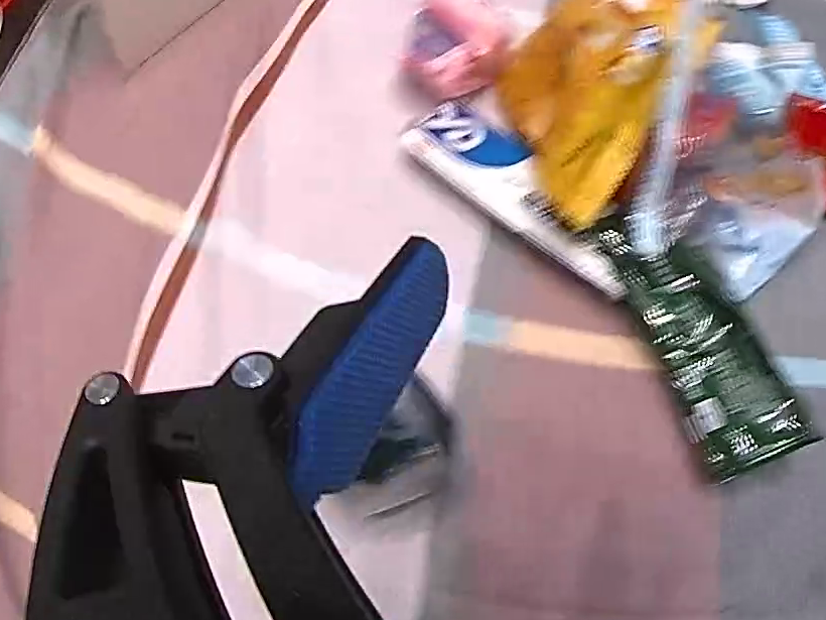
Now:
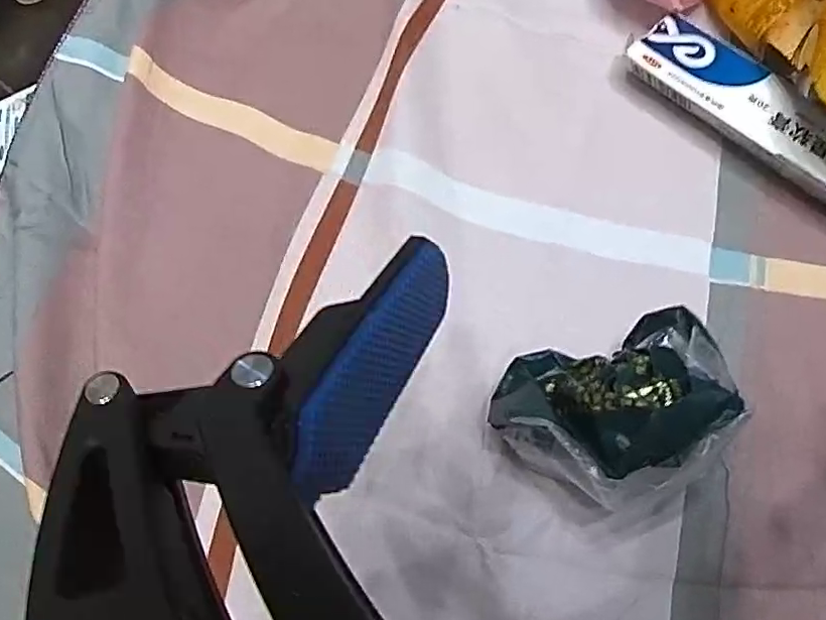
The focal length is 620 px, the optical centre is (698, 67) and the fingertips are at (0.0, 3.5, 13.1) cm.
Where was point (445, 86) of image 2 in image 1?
[264, 164]
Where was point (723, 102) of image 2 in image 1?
[479, 183]
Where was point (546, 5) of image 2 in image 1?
[353, 90]
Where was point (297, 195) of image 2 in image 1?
[153, 255]
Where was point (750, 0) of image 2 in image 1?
[518, 86]
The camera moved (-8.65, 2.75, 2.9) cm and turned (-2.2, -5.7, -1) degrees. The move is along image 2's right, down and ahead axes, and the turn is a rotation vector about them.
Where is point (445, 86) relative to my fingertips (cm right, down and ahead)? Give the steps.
Same point in image 1: (264, 164)
Lens distortion: too large to triangulate
Estimated depth ≈ 25.1 cm
Right of the camera ≈ -10.8 cm
Down from the camera ≈ 0.8 cm
From the fingertips = (right, down, depth) - fingertips = (-10.8, 0.8, 25.1) - (0.0, 3.5, 13.1) = (-10.8, -2.7, 12.0) cm
Is that point where the fingertips would close? no
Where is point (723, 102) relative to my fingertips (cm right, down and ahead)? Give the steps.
Same point in image 1: (479, 183)
Lens distortion: too large to triangulate
Estimated depth ≈ 25.9 cm
Right of the camera = (x - centre x) · depth / focal length = (723 - 698) · 25.9 / 620 = 1.0 cm
Down from the camera = (y - centre y) · depth / focal length = (102 - 67) · 25.9 / 620 = 1.5 cm
From the fingertips = (right, down, depth) - fingertips = (1.0, 1.5, 25.9) - (0.0, 3.5, 13.1) = (1.0, -2.0, 12.8) cm
Is that point where the fingertips would close? no
